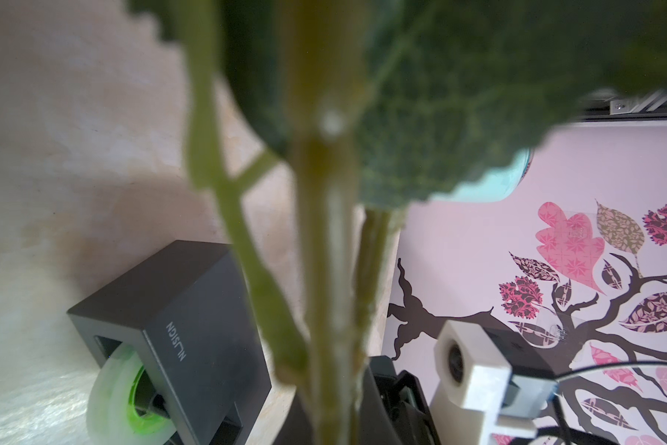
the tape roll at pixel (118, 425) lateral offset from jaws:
0.091 m left.
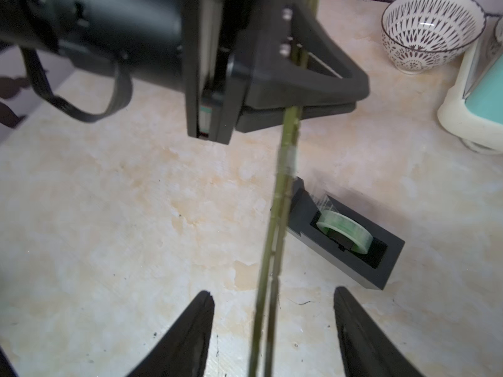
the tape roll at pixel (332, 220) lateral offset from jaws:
0.050 m right.
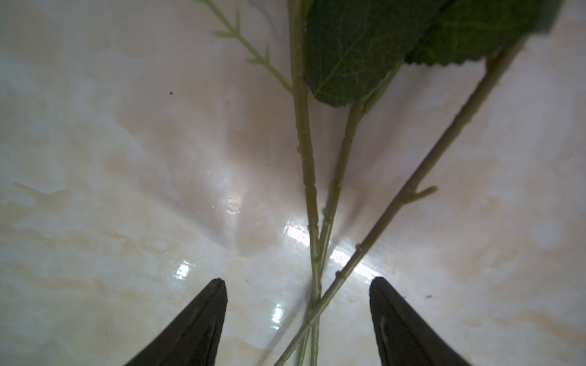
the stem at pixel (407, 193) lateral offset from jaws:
0.050 m right.
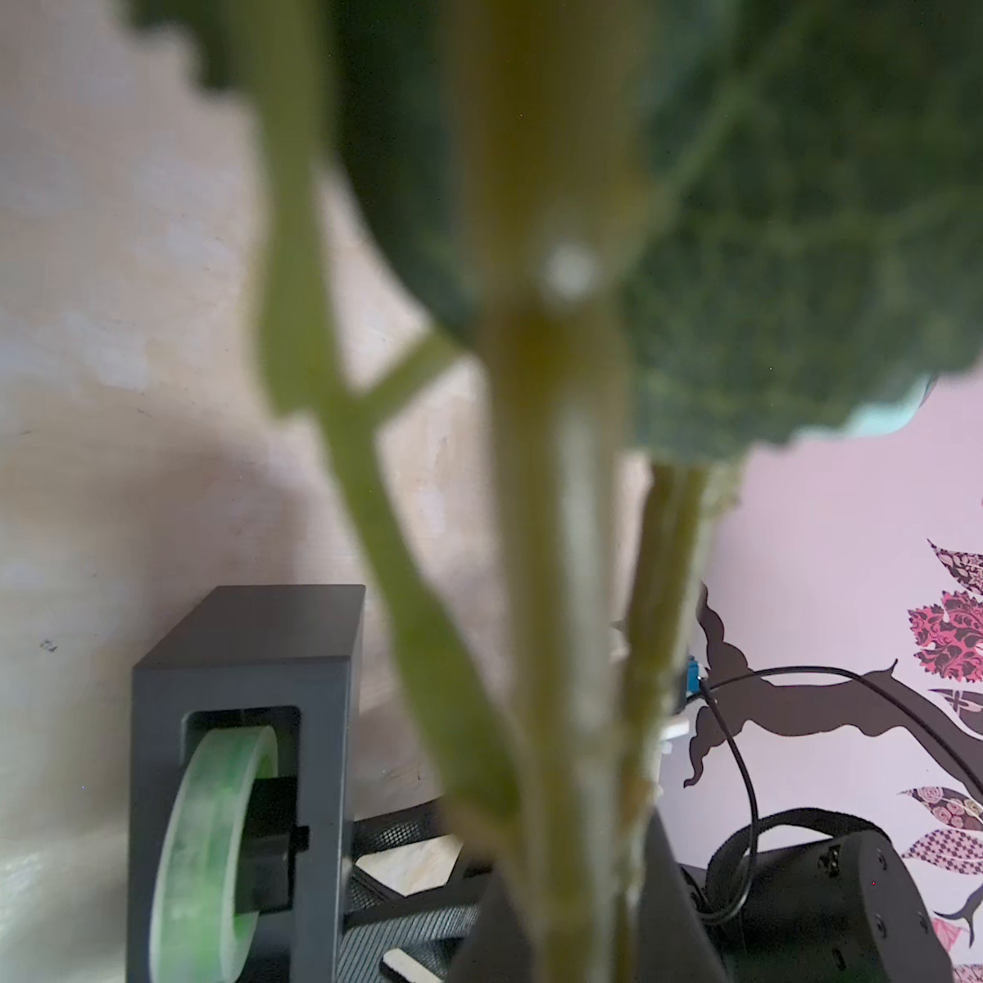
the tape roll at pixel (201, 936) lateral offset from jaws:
0.074 m left.
